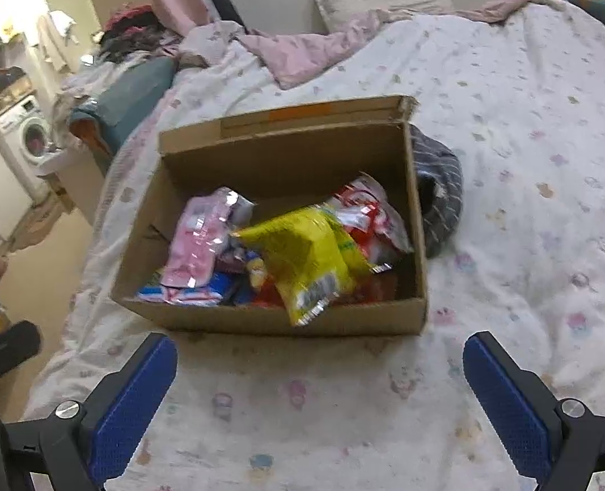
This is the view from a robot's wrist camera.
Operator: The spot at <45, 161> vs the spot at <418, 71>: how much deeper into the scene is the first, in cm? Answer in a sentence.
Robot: The depth gap between the spot at <418, 71> and the farther spot at <45, 161> is 16.0 cm.
